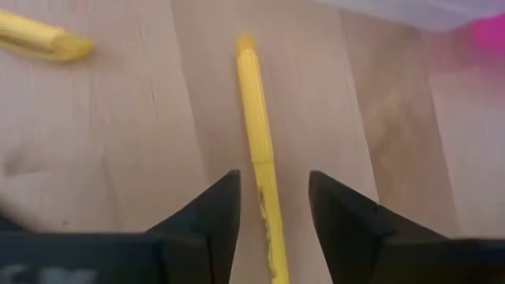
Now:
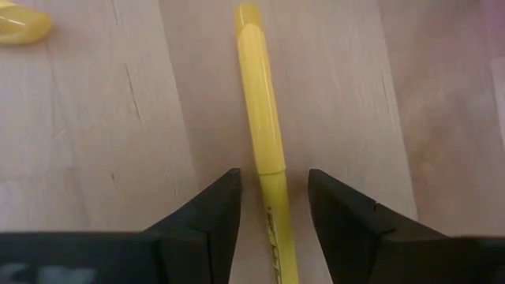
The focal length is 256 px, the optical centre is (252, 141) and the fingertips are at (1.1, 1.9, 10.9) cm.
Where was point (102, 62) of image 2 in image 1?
[131, 77]
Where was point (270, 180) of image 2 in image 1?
[262, 168]
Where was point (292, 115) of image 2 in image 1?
[279, 118]
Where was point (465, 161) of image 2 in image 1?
[413, 154]
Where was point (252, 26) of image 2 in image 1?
[248, 50]
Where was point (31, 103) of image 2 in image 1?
[75, 107]
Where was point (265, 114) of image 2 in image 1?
[258, 117]
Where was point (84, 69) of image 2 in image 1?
[116, 81]
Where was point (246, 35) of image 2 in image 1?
[244, 58]
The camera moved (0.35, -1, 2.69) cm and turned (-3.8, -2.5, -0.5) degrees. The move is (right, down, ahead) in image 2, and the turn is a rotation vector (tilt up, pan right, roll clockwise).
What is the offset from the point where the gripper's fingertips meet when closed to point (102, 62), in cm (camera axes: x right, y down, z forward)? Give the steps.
Same point in image 1: (131, 77)
Lens distortion: small
Without the rotation = (131, 77) rotated by (3.8, 2.5, 0.5) degrees = (143, 59)
Parallax in x = 143 - 102 = 41 px
Pixels from centre = 143 - 252 = -109 px
Depth = (focal length * move right - pixels from centre * move ahead) / parallax = (256 * 0.35 - (-109) * 2.69) / 41 = (89.6 - (-293.21)) / 41 = 382.81 / 41 = 9.3 cm
Right of the camera = (x - centre x) * depth / focal length = (102 - 252) * 9.3 / 256 = -5.4 cm
Down from the camera = (y - centre y) * depth / focal length = (62 - 141) * 9.3 / 256 = -2.9 cm
Offset = (right, down, depth) - fingertips = (-5.4, -2.9, 9.3) - (1.1, 1.9, 10.9) = (-6.5, -4.8, -1.6) cm
Between the fingers? no
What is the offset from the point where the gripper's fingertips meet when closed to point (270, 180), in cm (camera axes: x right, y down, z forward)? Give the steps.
Same point in image 1: (262, 168)
Lens distortion: small
Without the rotation = (262, 168) rotated by (3.8, 2.5, 0.5) degrees = (273, 151)
Parallax in y = 151 - 180 = -29 px
Pixels from centre = 151 - 141 = 10 px
Depth = (focal length * move down - pixels from centre * move ahead) / parallax = (256 * (-1) - 10 * 2.69) / (-29) = (-256 - 26.9) / (-29) = -282.9 / (-29) = 9.8 cm
Right of the camera = (x - centre x) * depth / focal length = (270 - 252) * 9.8 / 256 = 0.7 cm
Down from the camera = (y - centre y) * depth / focal length = (180 - 141) * 9.8 / 256 = 1.5 cm
Offset = (right, down, depth) - fingertips = (0.7, 1.5, 9.8) - (1.1, 1.9, 10.9) = (-0.4, -0.4, -1.1) cm
Between the fingers? yes
